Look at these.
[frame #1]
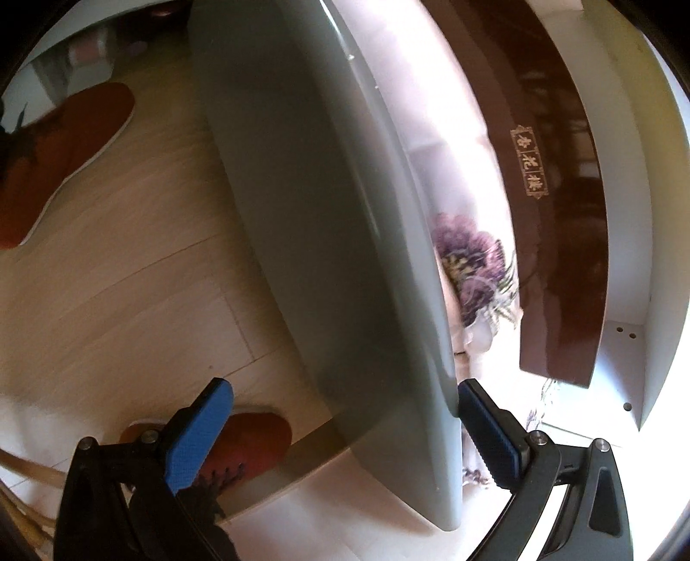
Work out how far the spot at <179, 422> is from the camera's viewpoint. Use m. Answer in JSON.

{"result_m": 0.063}

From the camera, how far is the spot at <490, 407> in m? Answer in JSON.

{"result_m": 0.073}

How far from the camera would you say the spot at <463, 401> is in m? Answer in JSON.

{"result_m": 0.088}

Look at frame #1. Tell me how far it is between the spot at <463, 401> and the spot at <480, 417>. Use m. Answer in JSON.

{"result_m": 0.014}

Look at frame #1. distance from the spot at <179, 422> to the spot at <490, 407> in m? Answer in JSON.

{"result_m": 0.099}

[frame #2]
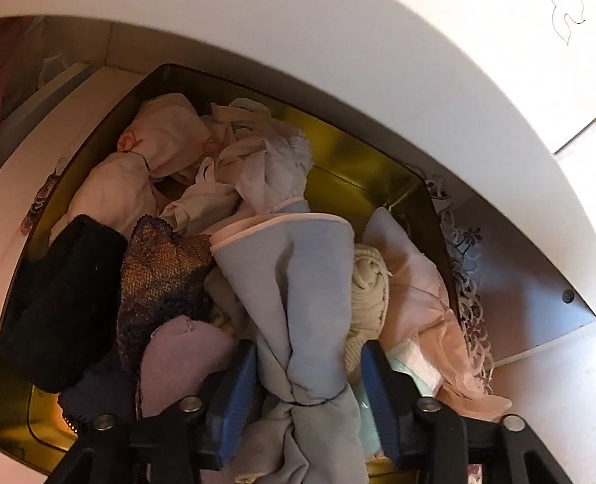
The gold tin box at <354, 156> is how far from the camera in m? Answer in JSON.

{"result_m": 0.279}

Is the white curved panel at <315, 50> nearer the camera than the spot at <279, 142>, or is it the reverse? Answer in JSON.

{"result": "white curved panel at <315, 50>"}

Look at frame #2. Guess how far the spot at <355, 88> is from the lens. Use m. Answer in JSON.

{"result_m": 0.062}

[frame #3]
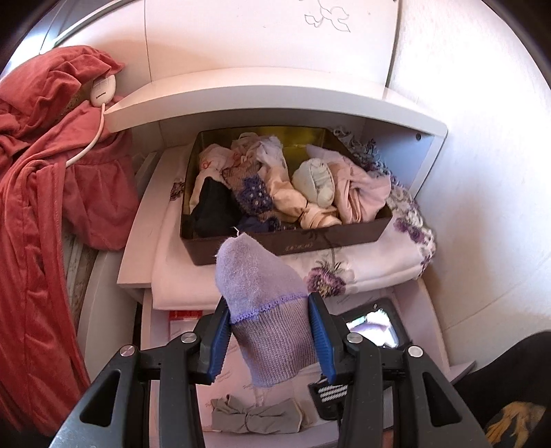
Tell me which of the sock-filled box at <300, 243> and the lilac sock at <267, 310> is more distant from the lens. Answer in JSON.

{"result": "sock-filled box"}

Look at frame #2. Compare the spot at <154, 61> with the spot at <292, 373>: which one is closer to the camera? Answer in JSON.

{"result": "spot at <292, 373>"}

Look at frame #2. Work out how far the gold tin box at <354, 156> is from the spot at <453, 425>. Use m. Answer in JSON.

{"result_m": 0.257}

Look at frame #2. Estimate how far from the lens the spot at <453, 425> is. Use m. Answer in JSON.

{"result_m": 0.058}

